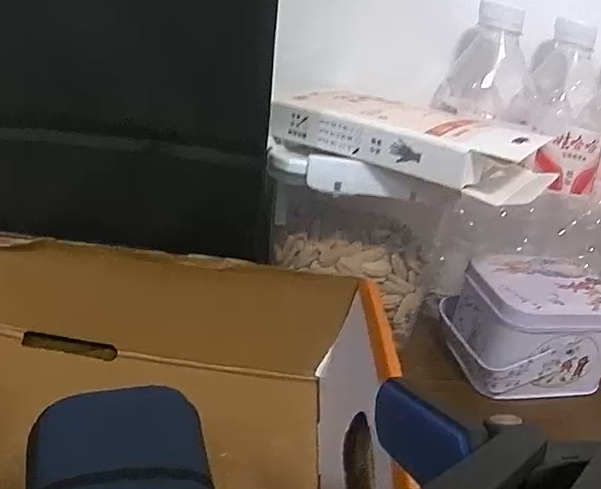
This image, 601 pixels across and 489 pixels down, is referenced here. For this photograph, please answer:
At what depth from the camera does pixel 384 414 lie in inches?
5.22

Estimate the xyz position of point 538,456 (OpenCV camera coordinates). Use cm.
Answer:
(3.8, 3.2, 8.5)

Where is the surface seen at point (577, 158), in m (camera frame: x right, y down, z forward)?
(0.198, -0.058, 0.392)

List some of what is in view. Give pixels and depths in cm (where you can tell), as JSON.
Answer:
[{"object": "tin", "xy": [538, 335], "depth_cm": 33.5}, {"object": "dark blue zip case", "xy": [124, 465]}]

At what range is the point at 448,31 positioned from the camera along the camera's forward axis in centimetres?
40.4

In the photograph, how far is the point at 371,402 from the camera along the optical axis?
24.6 centimetres

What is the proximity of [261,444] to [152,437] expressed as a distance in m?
0.09

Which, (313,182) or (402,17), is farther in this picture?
(402,17)

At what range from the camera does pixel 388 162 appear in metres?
0.30

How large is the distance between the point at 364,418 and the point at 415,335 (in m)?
0.16

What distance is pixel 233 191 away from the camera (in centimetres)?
31.3

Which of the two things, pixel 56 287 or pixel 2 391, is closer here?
pixel 2 391

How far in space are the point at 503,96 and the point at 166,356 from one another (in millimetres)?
280

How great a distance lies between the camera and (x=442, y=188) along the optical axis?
32.0 cm

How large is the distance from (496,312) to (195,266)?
17.7 cm

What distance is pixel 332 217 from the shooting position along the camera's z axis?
0.34m

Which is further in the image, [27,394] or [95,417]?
[27,394]

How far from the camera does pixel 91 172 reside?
308 mm
